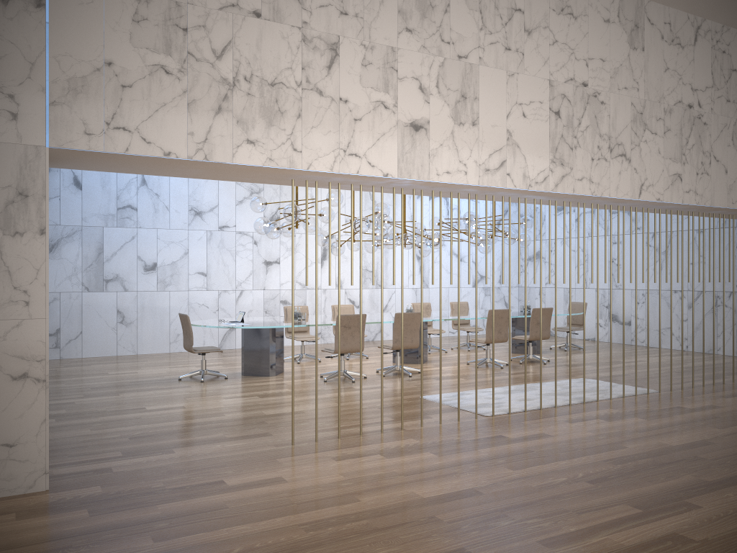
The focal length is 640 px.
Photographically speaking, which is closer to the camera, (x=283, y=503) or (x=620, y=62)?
(x=283, y=503)

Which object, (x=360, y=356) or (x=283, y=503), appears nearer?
(x=283, y=503)

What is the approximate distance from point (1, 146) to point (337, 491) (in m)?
3.42

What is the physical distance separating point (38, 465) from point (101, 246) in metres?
8.35

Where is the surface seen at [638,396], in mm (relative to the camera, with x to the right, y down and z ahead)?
(3489, 1551, 8262)

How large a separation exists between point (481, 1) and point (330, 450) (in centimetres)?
476

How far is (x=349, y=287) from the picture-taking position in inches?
588

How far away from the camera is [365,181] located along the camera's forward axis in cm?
638

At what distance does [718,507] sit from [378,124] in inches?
163

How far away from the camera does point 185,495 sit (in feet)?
14.9

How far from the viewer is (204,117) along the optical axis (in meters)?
5.21

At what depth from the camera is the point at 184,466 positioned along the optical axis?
5.21 meters

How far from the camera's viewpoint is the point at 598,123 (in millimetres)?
7515

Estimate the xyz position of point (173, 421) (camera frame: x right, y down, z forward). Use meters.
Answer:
(-2.09, 1.55, 6.83)

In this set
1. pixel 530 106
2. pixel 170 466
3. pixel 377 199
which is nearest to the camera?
pixel 170 466

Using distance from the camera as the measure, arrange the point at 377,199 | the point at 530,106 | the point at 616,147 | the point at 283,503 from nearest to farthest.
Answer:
1. the point at 283,503
2. the point at 530,106
3. the point at 616,147
4. the point at 377,199

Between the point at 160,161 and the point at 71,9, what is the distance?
125 centimetres

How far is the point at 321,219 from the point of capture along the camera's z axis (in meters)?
10.8

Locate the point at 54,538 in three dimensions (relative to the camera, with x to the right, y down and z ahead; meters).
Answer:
(-1.87, 1.56, 3.80)

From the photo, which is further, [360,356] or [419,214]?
[419,214]

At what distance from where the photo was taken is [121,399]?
26.5 feet

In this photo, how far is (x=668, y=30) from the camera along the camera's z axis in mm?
8153

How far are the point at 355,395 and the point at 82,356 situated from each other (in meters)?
6.48
